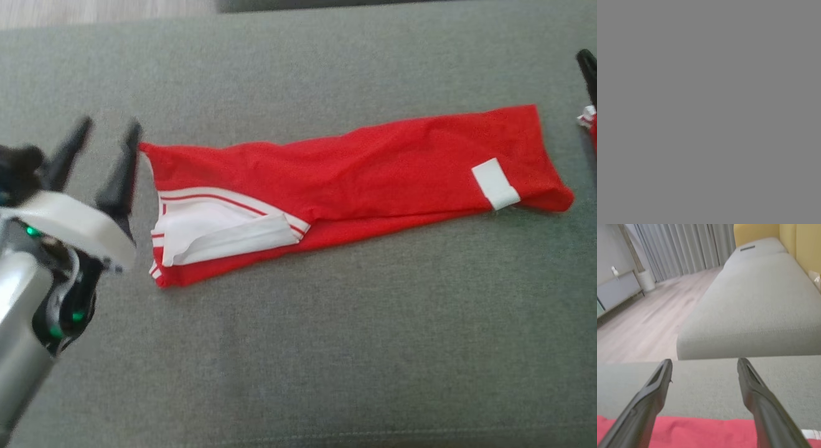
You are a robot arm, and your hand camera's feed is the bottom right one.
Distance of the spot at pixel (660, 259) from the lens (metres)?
approx. 3.807 metres

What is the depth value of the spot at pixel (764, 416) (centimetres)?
approx. 6.6 centimetres

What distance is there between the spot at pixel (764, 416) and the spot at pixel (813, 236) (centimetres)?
approx. 99.3 centimetres

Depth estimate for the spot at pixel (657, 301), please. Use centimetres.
approx. 258.8 centimetres

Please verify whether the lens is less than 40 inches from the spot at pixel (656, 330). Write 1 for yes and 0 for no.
0

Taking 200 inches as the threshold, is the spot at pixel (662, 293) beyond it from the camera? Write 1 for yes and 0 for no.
0

